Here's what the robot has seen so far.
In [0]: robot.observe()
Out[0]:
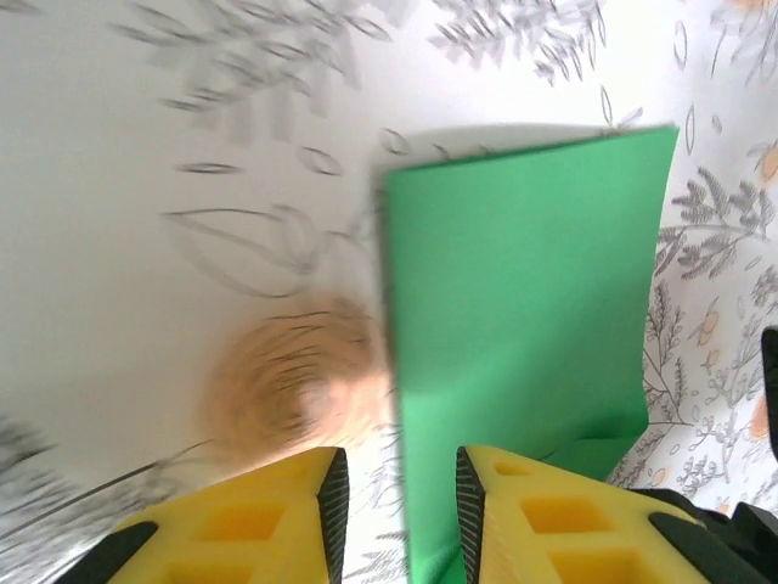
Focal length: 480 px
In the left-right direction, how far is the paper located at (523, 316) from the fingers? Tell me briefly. Close to 32mm right.
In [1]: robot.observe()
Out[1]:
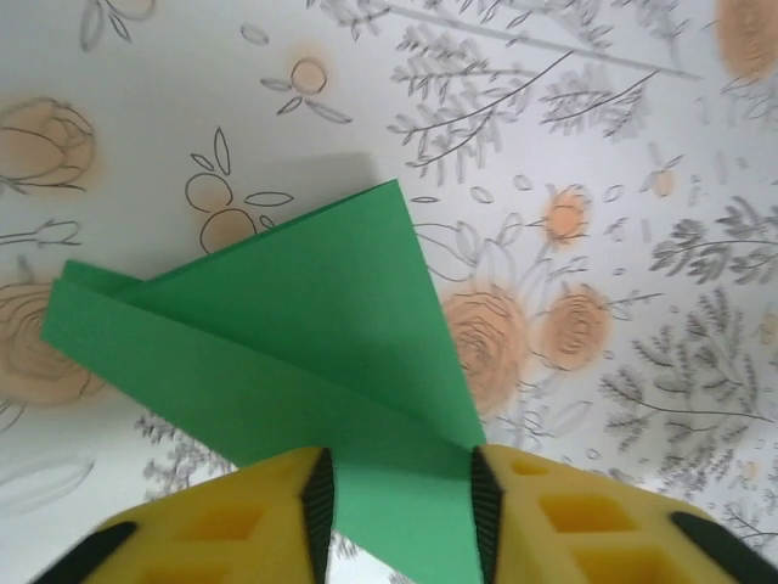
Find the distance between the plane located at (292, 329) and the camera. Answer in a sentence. It's roughly 112mm from the lens.
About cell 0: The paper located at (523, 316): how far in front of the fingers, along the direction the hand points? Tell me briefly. 39mm in the pointing direction.
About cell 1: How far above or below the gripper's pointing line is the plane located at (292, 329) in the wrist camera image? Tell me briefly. Should be 15mm up.
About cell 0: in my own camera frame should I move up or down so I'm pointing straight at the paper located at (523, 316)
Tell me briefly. Up, toward the paper located at (523, 316).
